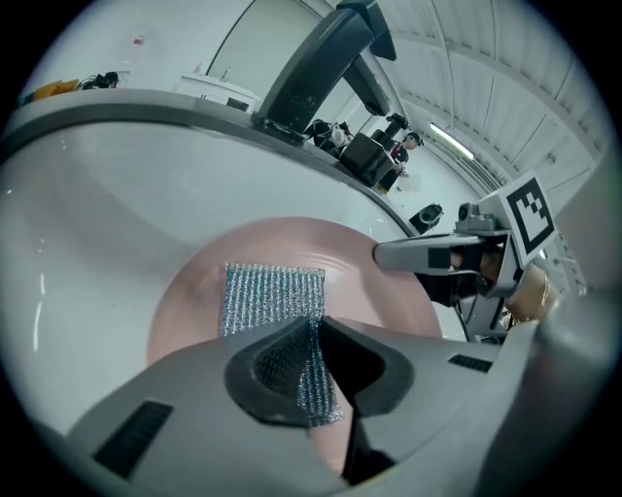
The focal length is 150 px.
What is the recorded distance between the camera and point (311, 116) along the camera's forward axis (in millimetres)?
124

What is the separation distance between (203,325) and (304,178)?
178 mm

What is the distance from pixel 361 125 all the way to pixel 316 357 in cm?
415.7

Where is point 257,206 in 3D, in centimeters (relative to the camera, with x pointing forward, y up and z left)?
(13.6, 4.1, 5.4)

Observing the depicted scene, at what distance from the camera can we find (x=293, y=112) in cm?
11.0

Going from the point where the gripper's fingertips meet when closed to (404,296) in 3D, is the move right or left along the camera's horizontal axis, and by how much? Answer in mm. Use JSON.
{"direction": "right", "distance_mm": 95}

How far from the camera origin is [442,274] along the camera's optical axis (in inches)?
3.92

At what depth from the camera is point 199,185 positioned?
9.2cm

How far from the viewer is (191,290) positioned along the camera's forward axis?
11.1 centimetres

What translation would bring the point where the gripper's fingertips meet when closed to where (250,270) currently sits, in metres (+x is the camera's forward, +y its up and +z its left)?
(0.017, 0.033, 0.064)

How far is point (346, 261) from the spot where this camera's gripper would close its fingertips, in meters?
0.070

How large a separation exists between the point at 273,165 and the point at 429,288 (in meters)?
0.213

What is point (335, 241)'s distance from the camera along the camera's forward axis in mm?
154

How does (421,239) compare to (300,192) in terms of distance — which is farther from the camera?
(300,192)

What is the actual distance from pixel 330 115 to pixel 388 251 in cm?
347.2

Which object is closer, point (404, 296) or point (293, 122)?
point (293, 122)

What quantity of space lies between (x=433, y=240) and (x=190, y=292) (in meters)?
0.224

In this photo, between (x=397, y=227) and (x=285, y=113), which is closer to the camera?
(x=285, y=113)

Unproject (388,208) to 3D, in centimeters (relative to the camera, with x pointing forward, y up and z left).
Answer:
(25.3, 7.5, -14.3)

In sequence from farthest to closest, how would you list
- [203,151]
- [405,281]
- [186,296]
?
[405,281] → [186,296] → [203,151]

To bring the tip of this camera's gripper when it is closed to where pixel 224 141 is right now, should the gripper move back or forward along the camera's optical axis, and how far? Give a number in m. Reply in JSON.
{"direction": "back", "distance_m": 0.026}

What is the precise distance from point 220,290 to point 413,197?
14.971 feet

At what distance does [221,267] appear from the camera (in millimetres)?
124

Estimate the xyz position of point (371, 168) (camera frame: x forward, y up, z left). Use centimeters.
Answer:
(22.1, 13.5, -10.1)

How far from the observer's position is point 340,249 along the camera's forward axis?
15.8 centimetres

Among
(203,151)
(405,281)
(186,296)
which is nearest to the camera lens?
(203,151)

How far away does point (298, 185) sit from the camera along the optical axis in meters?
0.152
